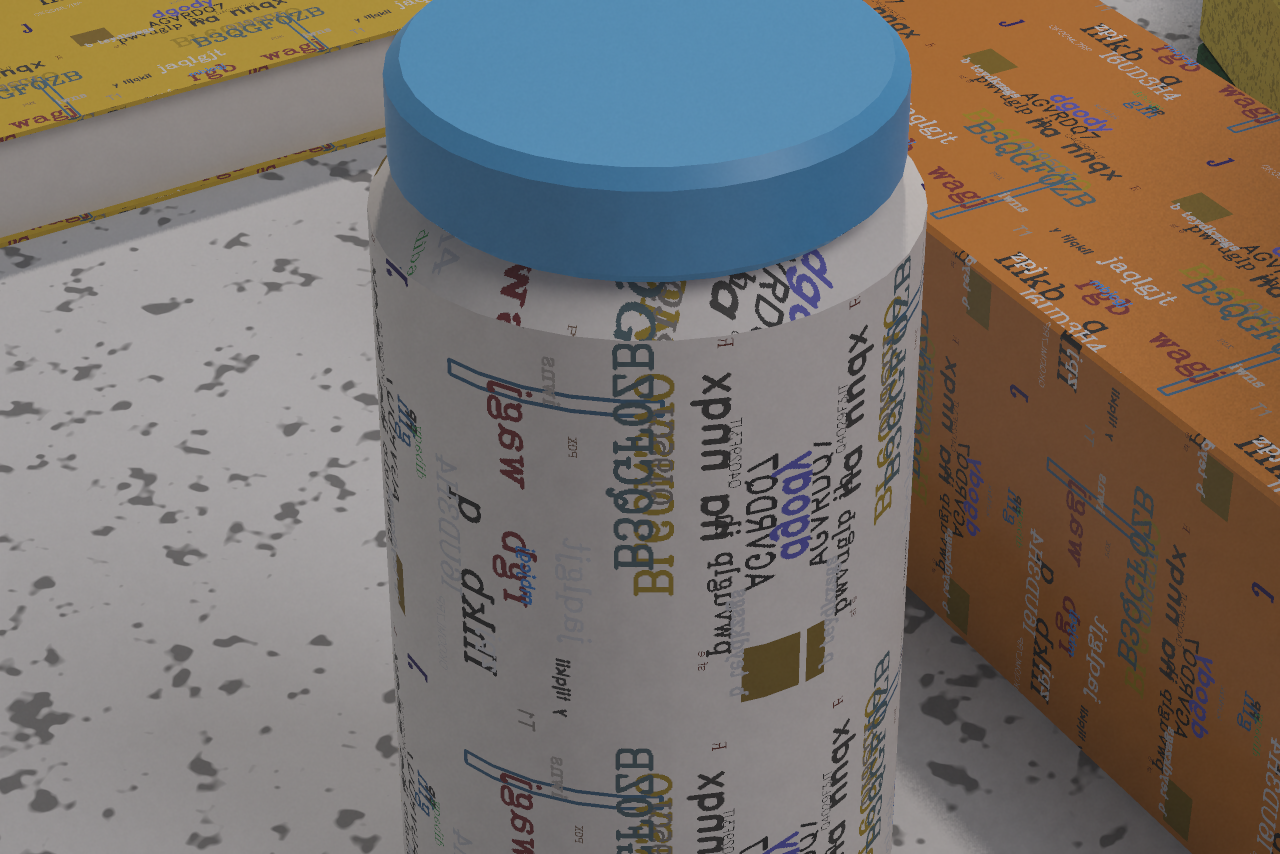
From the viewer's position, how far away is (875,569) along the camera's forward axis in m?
0.39

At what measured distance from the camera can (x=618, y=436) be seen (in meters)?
0.36

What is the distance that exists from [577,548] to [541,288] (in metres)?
0.03

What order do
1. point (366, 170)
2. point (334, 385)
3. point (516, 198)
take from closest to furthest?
point (516, 198) → point (334, 385) → point (366, 170)

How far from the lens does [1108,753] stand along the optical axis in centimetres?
45.8

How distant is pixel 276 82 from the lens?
611mm

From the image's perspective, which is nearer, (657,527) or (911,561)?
(657,527)

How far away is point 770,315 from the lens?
0.36 metres

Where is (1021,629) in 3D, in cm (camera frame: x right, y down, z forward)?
(5.8, 3.1, 47.0)

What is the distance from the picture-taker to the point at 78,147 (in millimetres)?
594

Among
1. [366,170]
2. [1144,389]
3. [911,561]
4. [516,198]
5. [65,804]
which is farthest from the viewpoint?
[366,170]

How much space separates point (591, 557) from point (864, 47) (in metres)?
0.07

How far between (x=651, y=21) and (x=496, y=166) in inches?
1.50

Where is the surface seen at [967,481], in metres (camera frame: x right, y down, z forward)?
(0.050, 0.008, 0.473)

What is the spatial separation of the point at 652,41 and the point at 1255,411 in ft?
0.34

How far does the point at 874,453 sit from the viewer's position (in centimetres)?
38.0

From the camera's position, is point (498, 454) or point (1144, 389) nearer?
point (498, 454)

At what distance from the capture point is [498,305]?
0.36 metres

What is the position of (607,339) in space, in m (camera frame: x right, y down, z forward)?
(-0.004, -0.010, 0.355)

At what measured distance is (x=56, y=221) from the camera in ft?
1.96

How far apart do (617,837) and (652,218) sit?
0.294 feet

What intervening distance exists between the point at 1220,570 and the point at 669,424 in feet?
0.32
